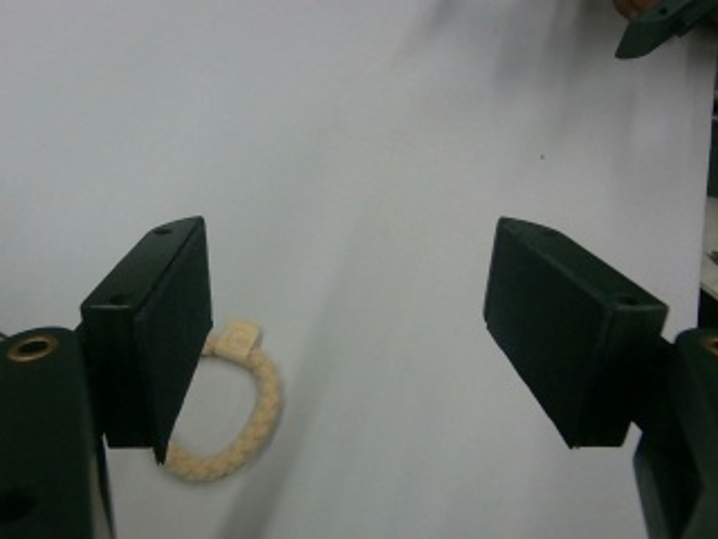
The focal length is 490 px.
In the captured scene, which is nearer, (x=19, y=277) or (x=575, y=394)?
(x=575, y=394)

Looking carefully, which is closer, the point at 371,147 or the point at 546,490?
the point at 546,490

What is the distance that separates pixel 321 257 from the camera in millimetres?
227

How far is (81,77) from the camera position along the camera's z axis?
268mm

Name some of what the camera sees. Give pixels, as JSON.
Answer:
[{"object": "braided cream ring", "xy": [234, 409]}]

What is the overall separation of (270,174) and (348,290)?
76 mm

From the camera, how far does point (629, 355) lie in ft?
0.26

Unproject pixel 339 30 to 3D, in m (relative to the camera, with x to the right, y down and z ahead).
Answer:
(-0.012, -0.147, 0.298)

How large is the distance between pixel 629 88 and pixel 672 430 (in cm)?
27.5

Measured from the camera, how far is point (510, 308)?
102 millimetres

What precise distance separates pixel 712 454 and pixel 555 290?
34 millimetres

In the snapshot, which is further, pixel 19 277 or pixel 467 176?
pixel 467 176

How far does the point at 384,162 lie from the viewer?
0.836 feet

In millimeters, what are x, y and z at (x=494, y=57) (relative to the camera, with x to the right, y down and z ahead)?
(80, -126, 296)

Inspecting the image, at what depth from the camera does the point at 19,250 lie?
0.22m

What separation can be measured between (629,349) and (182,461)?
159 mm

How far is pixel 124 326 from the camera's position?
0.07 m

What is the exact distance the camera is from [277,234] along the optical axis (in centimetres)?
23.1
